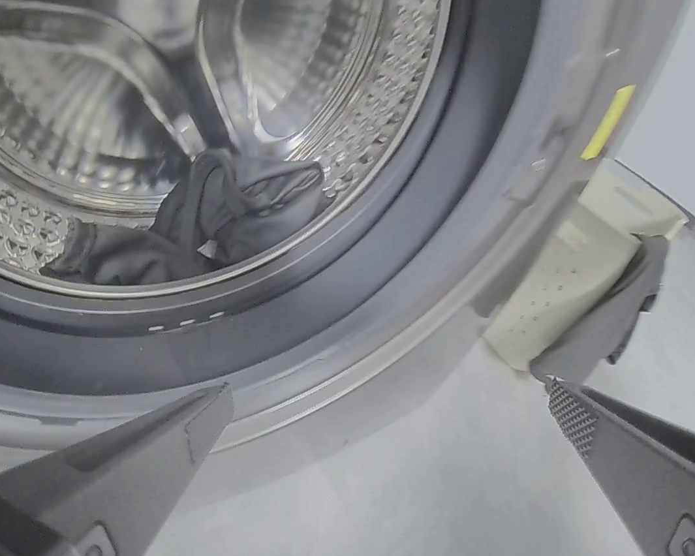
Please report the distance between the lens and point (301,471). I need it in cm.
44.6 cm.
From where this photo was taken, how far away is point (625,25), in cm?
11.6 cm.
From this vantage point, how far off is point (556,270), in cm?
47.8 cm.
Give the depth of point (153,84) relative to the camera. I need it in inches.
11.5 in.
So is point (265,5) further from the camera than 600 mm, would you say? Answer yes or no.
No.
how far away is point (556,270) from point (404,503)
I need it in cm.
41.4 cm.
